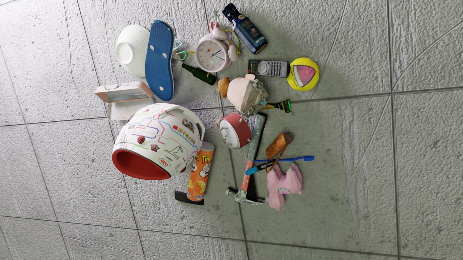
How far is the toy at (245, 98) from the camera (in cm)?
100.3
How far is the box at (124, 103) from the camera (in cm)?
119.0
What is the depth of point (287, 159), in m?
1.025
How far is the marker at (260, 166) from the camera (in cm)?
104.6
